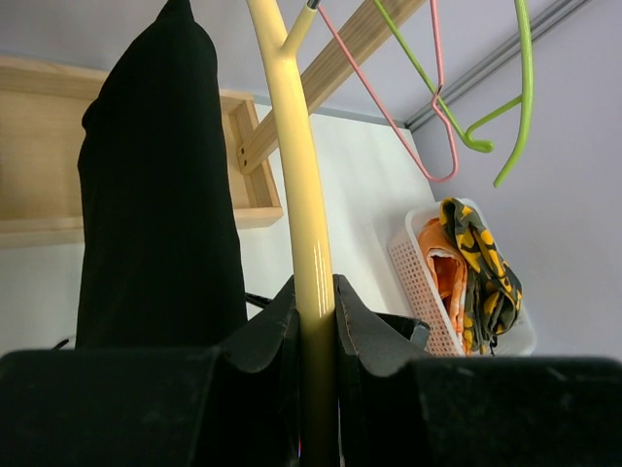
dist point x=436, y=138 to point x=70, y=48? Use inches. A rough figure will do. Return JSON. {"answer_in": 32}
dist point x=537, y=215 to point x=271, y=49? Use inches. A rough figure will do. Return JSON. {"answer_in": 33}
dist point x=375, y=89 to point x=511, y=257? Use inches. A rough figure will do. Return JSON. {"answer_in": 19}
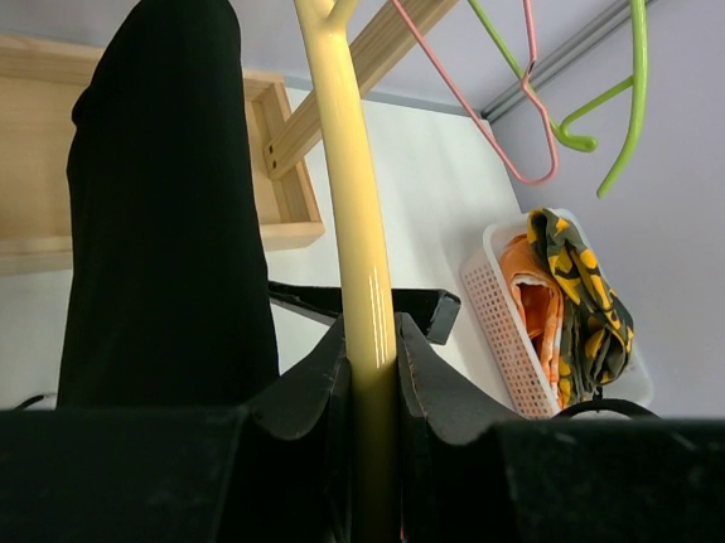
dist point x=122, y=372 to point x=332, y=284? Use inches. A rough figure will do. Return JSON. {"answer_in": 19}
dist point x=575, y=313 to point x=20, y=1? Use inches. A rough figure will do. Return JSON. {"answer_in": 30}
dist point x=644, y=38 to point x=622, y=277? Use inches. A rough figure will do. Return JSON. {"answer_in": 25}
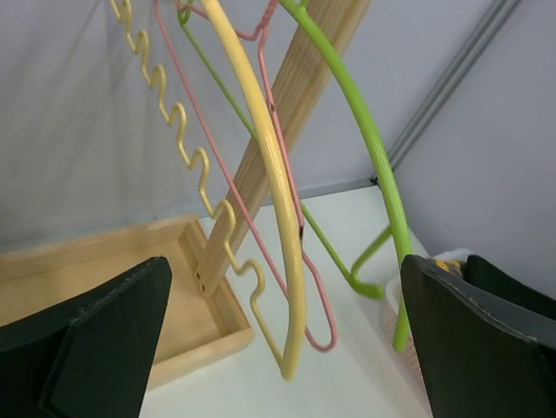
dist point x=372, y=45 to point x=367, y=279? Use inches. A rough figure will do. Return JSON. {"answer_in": 17}
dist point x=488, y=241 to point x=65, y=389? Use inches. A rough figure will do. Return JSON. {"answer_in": 35}
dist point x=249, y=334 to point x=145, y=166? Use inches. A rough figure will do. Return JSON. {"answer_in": 12}
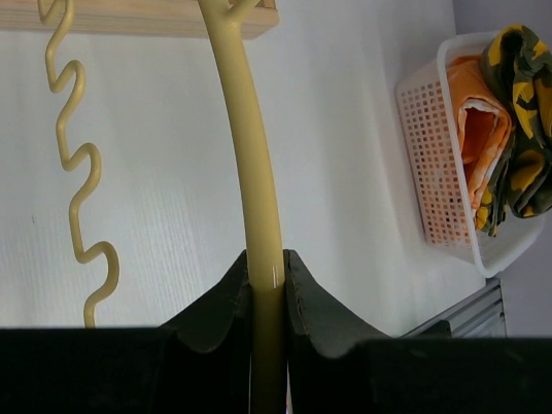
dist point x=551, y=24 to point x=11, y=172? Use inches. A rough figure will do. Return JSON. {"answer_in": 33}
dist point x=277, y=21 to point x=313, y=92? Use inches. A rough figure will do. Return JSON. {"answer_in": 5}
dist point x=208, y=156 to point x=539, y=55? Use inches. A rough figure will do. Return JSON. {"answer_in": 15}
